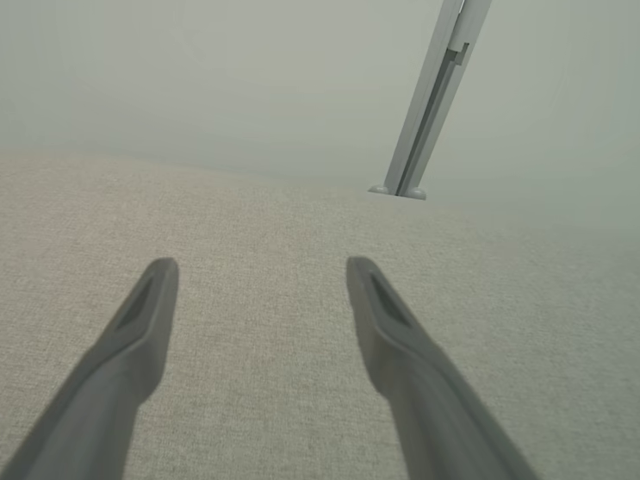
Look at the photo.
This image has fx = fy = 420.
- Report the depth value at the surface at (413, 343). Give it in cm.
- approximately 8cm
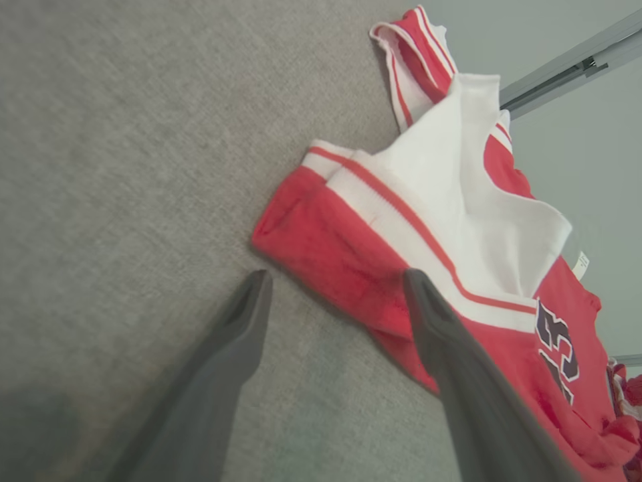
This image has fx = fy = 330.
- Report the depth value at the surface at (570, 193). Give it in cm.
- approximately 68cm
